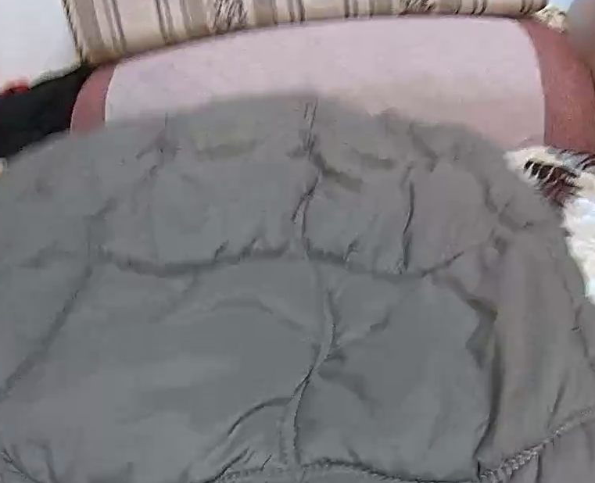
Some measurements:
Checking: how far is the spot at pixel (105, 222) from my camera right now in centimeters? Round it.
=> 21
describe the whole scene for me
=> a grey, padded piece of fabric with stitched seams takes up most of the frame. behind it is a pale pink panel with darker reddish edges, and a beige striped fabric runs along the top. there's something black on the left and something white and fluffy on the right.
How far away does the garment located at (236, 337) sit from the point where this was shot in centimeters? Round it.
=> 15
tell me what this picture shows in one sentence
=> a puffy grey quilted item, maybe a jacket, fills most of the view, with other fabrics behind it.
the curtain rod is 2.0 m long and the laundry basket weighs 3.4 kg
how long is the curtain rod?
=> 2.0 m
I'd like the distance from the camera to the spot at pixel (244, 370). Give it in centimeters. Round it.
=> 14
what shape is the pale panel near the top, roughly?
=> roughly rectangular
